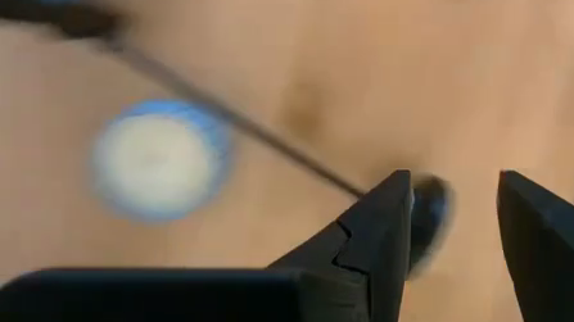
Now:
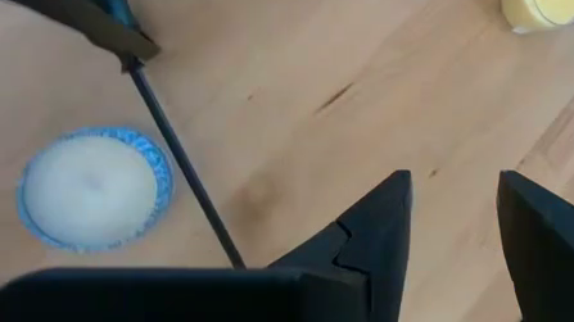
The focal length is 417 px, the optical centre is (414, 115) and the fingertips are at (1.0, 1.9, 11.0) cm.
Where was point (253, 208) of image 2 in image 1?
[306, 116]
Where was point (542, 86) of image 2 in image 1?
out of view
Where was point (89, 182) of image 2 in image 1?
[148, 162]
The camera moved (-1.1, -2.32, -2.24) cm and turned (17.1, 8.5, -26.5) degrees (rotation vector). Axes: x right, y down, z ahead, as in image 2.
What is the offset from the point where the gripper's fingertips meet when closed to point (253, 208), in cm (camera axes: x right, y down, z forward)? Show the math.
In image 1: (306, 116)
Lens distortion: small
Corrected for the turn = (306, 116) rotated by (-17.1, -8.5, 26.5) degrees = (217, 175)
Parallax in x = 217 - 253 = -36 px
Pixels from centre = 217 - 414 = -197 px
Depth = (focal length × move right - pixels from centre × move ahead) / parallax = (417 × (-1.1) - (-197) × (-2.24)) / (-36) = (-458.7 - 441.28) / (-36) = -899.98 / (-36) = 25.0 cm
Right of the camera = (x - centre x) × depth / focal length = (253 - 414) × 25.0 / 417 = -9.7 cm
Down from the camera = (y - centre y) × depth / focal length = (208 - 115) × 25.0 / 417 = 5.6 cm
Offset = (right, down, depth) - fingertips = (-9.7, 5.6, 25.0) - (1.0, 1.9, 11.0) = (-10.7, 3.7, 14.0) cm
Would closing now pinch that exact spot? no
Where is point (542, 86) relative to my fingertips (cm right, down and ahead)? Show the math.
In image 1: out of view, so can't triangulate
Depth by eye ≈ 33.2 cm
Right of the camera = (x - centre x) × depth / focal length = (542 - 414) × 33.2 / 417 = 10.2 cm
Down from the camera = (y - centre y) × depth / focal length = (86 - 115) × 33.2 / 417 = -2.3 cm
Offset = (right, down, depth) - fingertips = (10.2, -2.3, 33.2) - (1.0, 1.9, 11.0) = (9.2, -4.2, 22.2) cm
Would closing now pinch that exact spot? no
